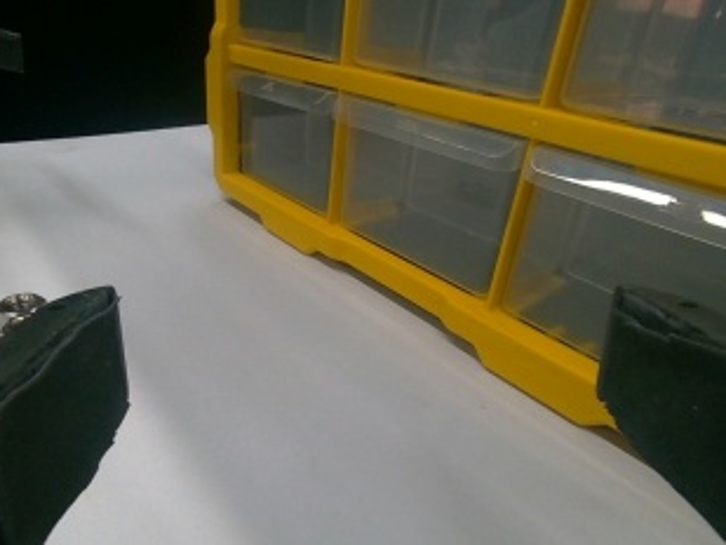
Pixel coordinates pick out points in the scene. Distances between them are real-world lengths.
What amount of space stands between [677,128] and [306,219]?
0.697 ft

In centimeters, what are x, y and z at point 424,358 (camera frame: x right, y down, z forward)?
(3.0, 4.3, 26.0)

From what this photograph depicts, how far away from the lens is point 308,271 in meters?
0.327

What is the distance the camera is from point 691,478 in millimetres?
71

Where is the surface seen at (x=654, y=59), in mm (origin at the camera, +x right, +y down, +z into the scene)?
(101, -74, 187)

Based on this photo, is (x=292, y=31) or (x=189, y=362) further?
(x=292, y=31)

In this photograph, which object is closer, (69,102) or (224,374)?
(224,374)

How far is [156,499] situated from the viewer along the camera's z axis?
0.170m

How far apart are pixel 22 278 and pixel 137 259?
0.216 feet

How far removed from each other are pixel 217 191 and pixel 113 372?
1.216 feet

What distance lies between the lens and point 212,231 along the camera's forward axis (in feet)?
1.192

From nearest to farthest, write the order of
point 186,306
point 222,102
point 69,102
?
1. point 186,306
2. point 222,102
3. point 69,102

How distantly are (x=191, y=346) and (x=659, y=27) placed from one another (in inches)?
9.05

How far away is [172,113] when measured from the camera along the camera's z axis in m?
0.642

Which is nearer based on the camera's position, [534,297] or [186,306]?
[534,297]

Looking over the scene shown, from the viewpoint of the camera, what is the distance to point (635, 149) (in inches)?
7.50

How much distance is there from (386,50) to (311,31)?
2.54 inches

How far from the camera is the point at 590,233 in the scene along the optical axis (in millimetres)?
215

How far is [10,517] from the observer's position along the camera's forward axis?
5.9cm

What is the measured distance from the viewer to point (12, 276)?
0.281 meters

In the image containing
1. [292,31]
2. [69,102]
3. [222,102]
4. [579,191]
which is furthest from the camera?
[69,102]

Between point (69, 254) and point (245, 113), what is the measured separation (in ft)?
0.539

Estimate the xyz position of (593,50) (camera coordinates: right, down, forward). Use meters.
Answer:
(0.085, -0.083, 0.198)
